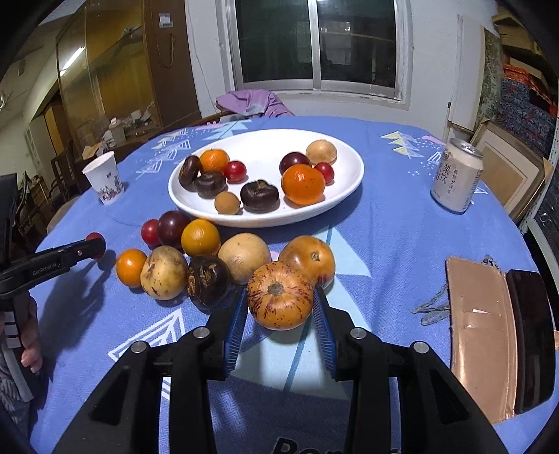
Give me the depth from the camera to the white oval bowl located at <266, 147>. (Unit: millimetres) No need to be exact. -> The white oval bowl located at <266, 147> sits about 347 mm away.
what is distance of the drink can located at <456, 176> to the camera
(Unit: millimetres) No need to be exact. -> 192 mm.
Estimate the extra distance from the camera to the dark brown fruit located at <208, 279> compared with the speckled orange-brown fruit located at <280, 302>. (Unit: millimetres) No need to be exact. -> Looks like 29 mm.
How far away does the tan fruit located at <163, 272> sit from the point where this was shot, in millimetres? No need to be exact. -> Depth: 146 mm.
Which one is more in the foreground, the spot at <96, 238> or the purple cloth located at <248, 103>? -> The spot at <96, 238>.
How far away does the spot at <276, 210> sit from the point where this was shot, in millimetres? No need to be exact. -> Close to 228 mm.
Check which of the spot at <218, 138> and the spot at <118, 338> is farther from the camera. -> It would be the spot at <218, 138>.
